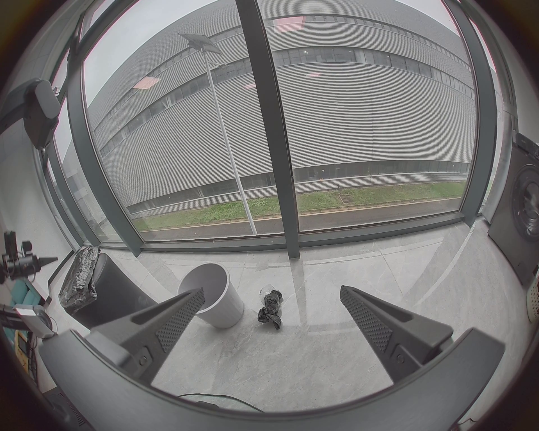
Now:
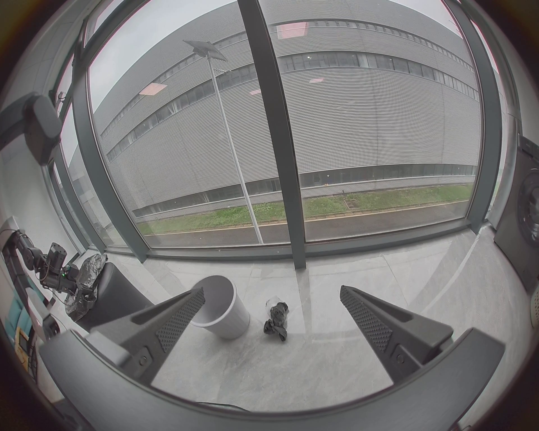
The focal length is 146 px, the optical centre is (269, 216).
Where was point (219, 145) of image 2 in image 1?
[214, 139]
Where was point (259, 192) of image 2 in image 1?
[254, 187]
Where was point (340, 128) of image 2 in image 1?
[335, 123]
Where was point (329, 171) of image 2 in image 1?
[324, 165]
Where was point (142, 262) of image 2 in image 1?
[137, 255]
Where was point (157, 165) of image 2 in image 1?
[152, 159]
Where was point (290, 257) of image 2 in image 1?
[284, 247]
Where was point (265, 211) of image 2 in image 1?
[260, 205]
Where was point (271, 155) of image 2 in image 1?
[266, 150]
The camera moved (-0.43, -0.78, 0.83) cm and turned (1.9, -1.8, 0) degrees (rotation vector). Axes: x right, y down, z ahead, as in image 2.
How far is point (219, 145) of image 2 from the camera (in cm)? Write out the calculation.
Match in image 1: (214, 139)
Lens distortion: too large to triangulate
Estimated depth ~ 64.1 cm
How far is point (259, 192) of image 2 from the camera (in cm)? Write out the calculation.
Match in image 1: (254, 187)
Lens distortion: small
With the camera's turn undone = (254, 187) rotated by (-1.9, 1.8, 0) degrees = (259, 192)
Disparity in x = 259 - 259 = 0 px, too small to triangulate
Estimated depth ~ 75.3 cm
